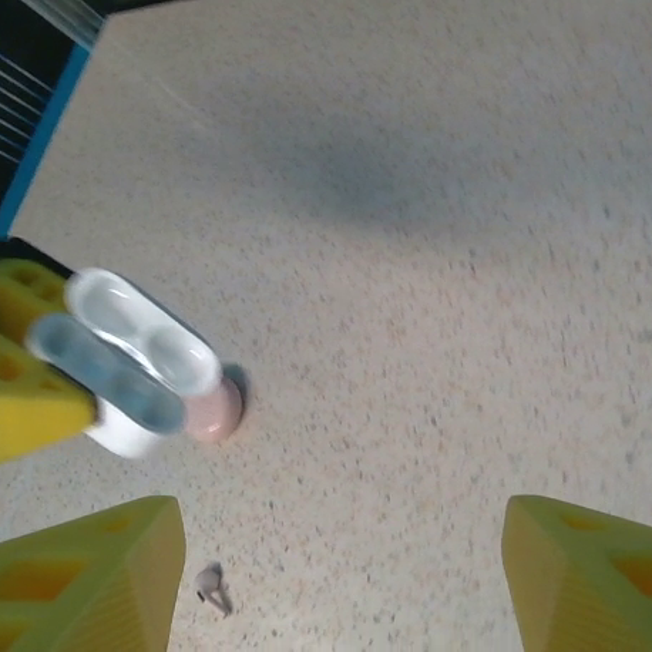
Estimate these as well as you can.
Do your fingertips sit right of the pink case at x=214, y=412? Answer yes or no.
Yes.
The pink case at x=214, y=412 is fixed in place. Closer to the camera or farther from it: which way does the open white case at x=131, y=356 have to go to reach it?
farther
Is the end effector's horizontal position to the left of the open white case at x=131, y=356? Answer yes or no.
No.
